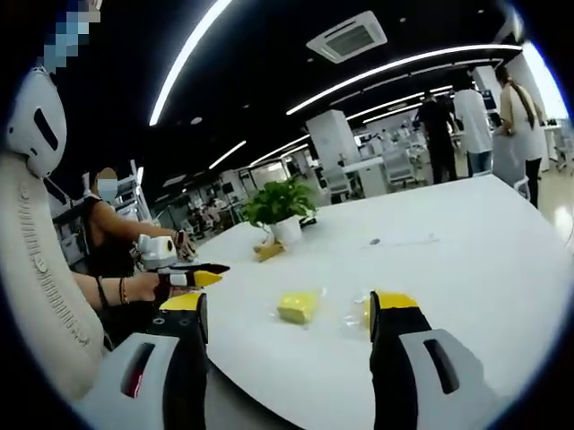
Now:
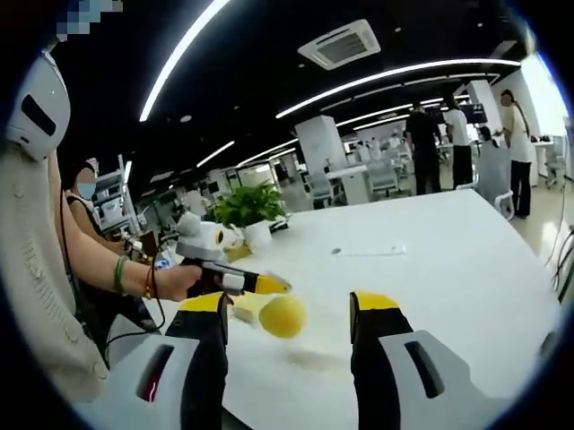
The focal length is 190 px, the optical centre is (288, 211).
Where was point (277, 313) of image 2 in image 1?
moved
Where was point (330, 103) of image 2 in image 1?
[339, 97]
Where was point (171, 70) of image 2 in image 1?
[179, 71]
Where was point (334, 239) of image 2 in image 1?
[365, 231]
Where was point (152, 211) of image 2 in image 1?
[166, 216]
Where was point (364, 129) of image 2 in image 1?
[374, 121]
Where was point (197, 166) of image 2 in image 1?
[210, 168]
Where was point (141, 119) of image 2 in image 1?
[151, 123]
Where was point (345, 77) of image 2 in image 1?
[353, 70]
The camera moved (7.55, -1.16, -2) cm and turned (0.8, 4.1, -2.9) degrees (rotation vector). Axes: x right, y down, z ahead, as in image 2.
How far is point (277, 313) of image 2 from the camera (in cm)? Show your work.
In image 1: it moved, so can't triangulate
Depth by eye ≈ 27.2 cm
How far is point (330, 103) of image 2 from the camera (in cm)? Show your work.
In image 1: (339, 97)
Lens distortion: too large to triangulate
Depth by eye ≈ 479.4 cm
